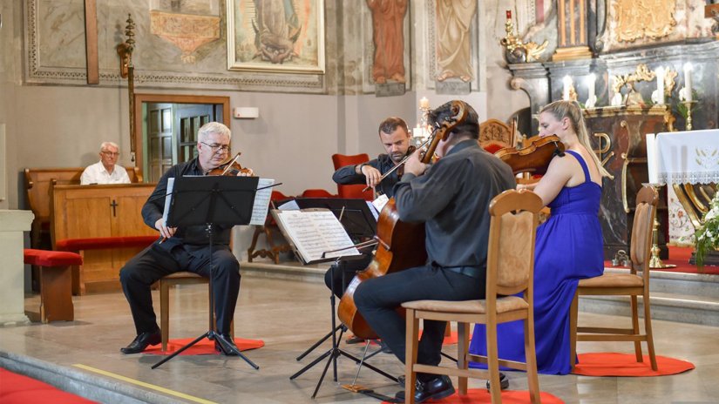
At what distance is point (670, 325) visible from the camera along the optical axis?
654 cm

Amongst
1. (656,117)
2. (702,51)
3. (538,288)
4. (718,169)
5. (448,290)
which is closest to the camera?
(448,290)

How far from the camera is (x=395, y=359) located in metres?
5.27

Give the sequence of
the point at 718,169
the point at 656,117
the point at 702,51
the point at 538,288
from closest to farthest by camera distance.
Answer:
the point at 538,288 < the point at 718,169 < the point at 656,117 < the point at 702,51

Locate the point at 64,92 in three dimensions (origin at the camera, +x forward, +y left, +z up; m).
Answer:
(10.55, 3.21, 1.19)

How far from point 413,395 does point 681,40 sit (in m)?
8.13

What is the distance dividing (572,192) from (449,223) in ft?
4.39

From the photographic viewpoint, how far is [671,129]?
35.3ft

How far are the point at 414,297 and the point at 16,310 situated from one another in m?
4.05

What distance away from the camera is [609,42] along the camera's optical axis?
1154 centimetres

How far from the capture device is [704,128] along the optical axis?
10.6m

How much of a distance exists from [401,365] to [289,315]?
216 cm

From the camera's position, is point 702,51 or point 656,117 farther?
point 702,51

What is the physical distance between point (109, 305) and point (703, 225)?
473cm

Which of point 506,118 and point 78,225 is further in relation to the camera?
point 506,118

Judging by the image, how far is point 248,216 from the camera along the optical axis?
5215mm

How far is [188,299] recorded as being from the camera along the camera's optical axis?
8.37 metres

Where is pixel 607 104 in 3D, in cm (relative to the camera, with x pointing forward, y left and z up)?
(1162, -297, 116)

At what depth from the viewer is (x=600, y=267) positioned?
4.99 m

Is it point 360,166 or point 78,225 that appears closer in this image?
point 360,166

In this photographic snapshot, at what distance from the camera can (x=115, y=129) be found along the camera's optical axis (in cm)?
1085

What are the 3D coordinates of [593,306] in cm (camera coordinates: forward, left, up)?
(731, -176, -79)

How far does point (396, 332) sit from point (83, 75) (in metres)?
7.61
